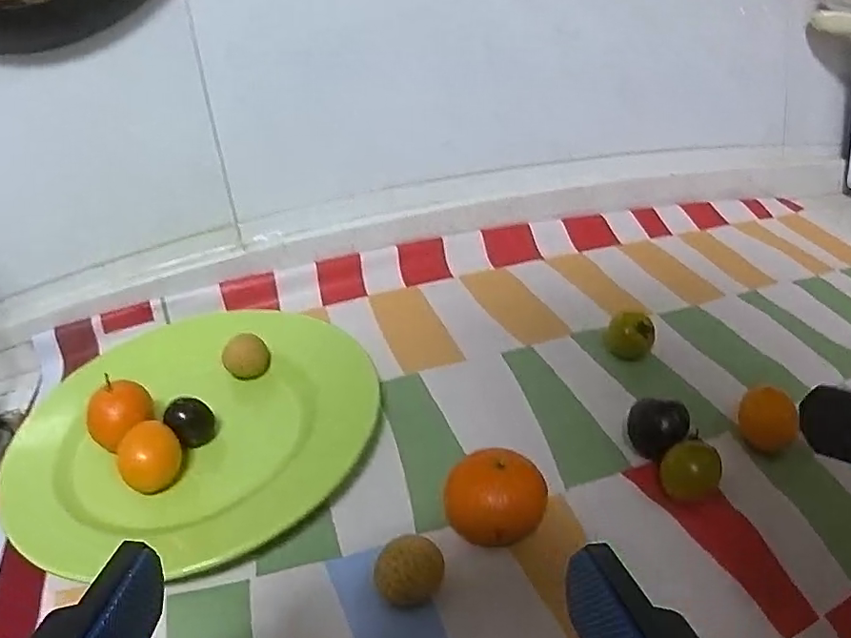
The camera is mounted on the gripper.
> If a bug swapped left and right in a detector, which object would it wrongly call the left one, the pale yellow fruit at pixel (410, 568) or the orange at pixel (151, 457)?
the pale yellow fruit
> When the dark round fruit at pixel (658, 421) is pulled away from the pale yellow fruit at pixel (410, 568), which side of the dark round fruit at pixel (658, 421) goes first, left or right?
right
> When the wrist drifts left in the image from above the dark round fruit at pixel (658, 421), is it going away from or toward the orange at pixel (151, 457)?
toward
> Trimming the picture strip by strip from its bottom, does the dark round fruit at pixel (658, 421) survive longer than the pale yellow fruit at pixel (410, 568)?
yes
